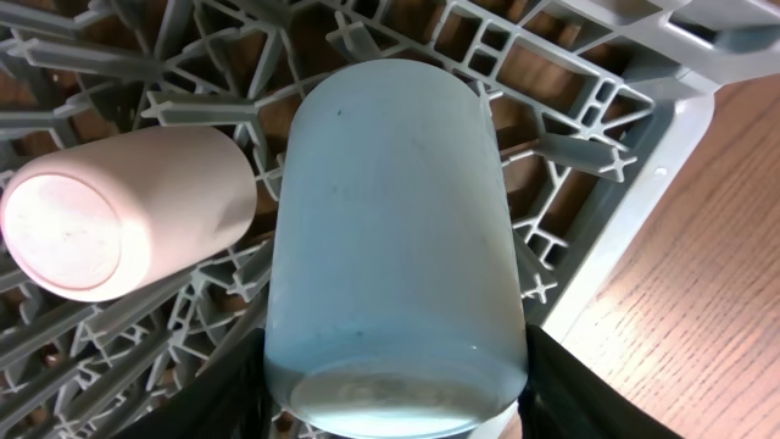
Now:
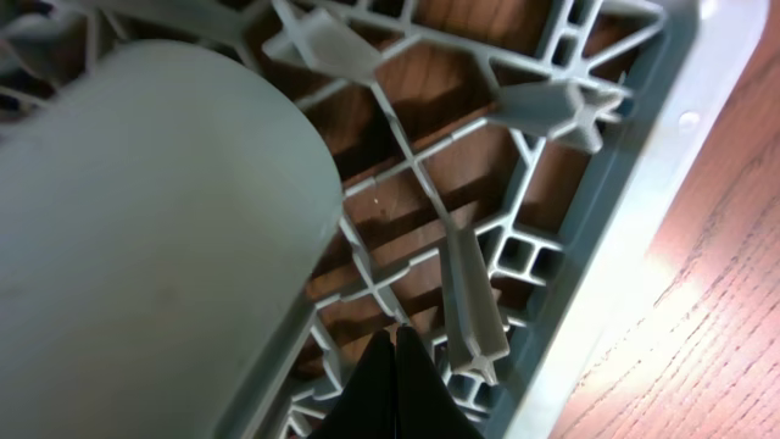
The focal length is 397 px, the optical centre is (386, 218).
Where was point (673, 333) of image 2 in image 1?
[630, 318]
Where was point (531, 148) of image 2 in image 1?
[559, 174]
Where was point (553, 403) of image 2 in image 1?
hidden
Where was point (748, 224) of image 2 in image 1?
[688, 248]
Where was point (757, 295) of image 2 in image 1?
[687, 297]
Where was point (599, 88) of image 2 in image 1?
[607, 143]
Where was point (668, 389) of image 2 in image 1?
[622, 359]
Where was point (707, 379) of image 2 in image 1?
[648, 355]
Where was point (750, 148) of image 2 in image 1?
[694, 196]
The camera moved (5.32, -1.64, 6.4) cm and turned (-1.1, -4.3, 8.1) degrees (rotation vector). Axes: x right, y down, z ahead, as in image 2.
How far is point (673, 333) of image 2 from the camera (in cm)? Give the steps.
In image 1: (630, 318)
Lens distortion: small
With the camera's turn undone = (630, 318) rotated by (1.1, 4.3, -8.1) degrees = (684, 276)
Parallax in y = 276 - 333 = -57 px
Pixels from centre = 276 - 218 = 58 px
Depth = (focal length · move down - pixels from centre · move ahead) / parallax = (397 · (-1.64) - 58 · 6.4) / (-57) = (-651.08 - 371.2) / (-57) = -1022.28 / (-57) = 17.9 cm
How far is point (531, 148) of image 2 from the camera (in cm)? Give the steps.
In image 1: (559, 174)
Lens distortion: small
With the camera's turn undone = (559, 174) rotated by (1.1, 4.3, -8.1) degrees = (587, 137)
Parallax in x = 587 - 531 = 56 px
Pixels from centre = 587 - 386 = 201 px
Depth = (focal length · move right - pixels from centre · move ahead) / parallax = (397 · 5.32 - 201 · 6.4) / 56 = (2112.04 - 1286.4) / 56 = 825.64 / 56 = 14.7 cm
